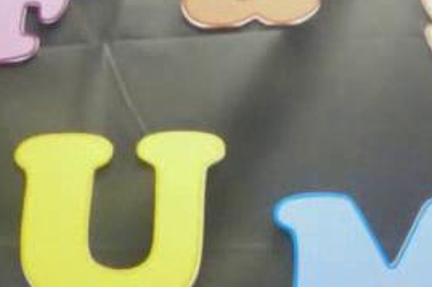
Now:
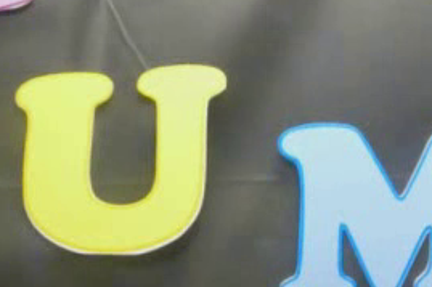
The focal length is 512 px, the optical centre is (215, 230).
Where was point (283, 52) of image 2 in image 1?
[281, 118]
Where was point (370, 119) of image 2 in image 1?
[363, 189]
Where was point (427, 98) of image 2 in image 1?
[420, 166]
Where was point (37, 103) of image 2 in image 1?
[37, 163]
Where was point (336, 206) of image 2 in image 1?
[329, 274]
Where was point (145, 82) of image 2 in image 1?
[144, 147]
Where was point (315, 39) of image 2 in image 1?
[313, 106]
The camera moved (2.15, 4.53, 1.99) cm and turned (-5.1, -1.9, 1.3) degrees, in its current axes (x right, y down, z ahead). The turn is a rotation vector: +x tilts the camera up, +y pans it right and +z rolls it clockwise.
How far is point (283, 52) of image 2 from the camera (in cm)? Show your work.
Same point in image 1: (281, 118)
Lens distortion: too large to triangulate
Depth by eye: about 81.8 cm
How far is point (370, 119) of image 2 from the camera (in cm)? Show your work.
Same point in image 1: (363, 189)
Lens distortion: too large to triangulate
Depth by eye: about 80.1 cm
